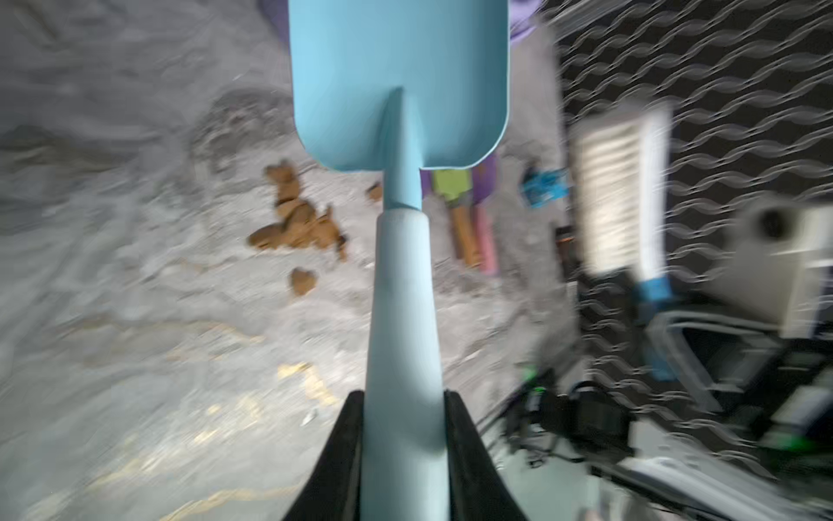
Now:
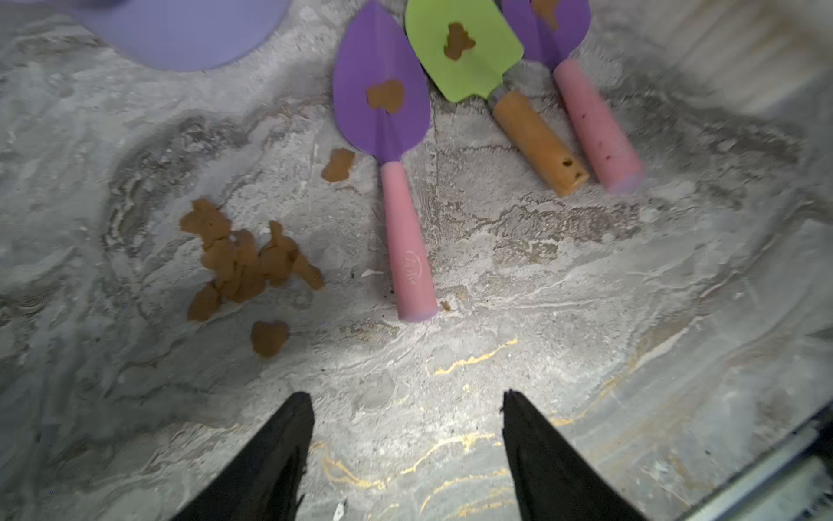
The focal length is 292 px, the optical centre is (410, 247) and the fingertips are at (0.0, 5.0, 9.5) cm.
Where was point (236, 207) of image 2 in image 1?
[307, 181]
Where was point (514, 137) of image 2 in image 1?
[456, 227]
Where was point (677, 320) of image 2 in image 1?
[480, 344]
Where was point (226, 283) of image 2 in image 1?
[291, 231]
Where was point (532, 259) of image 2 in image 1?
[443, 291]
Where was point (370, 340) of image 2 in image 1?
[360, 307]
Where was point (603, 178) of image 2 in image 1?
[481, 267]
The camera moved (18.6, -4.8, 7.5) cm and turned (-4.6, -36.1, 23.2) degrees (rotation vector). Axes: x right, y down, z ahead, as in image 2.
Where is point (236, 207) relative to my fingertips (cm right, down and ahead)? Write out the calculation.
In image 1: (307, 181)
Lens distortion: small
Without the rotation = (307, 181) rotated by (4.6, 36.1, -23.2) degrees = (470, 167)
Disparity in x = 470 - 236 = 234 px
Pixels from centre = 470 - 410 = 60 px
Depth = (focal length * move right - pixels from centre * move ahead) / disparity = (292 * 18.6 - 60 * 7.5) / 234 = (5431.2 - 450) / 234 = 4981.2 / 234 = 21.3 cm
Right of the camera ≈ -12.7 cm
Down from the camera ≈ -2.7 cm
Offset = (right, down, depth) - fingertips = (-12.7, -2.7, 21.3) - (0.0, 5.0, 9.5) = (-12.7, -7.7, 11.8) cm
Would closing now pinch that exact spot? no
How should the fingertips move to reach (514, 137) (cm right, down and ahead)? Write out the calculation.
In image 1: (456, 227)
Lens distortion: small
Without the rotation = (456, 227) rotated by (4.6, 36.1, -23.2) degrees = (672, 120)
Disparity in x = 672 - 514 = 158 px
Pixels from centre = 672 - 410 = 262 px
Depth = (focal length * move right - pixels from centre * move ahead) / disparity = (292 * 18.6 - 262 * 7.5) / 158 = (5431.2 - 1965) / 158 = 3466.2 / 158 = 21.9 cm
Right of the camera ≈ 7.8 cm
Down from the camera ≈ -7.7 cm
Offset = (right, down, depth) - fingertips = (7.8, -7.7, 21.9) - (0.0, 5.0, 9.5) = (7.8, -12.7, 12.4) cm
Would closing now pinch that exact spot? no
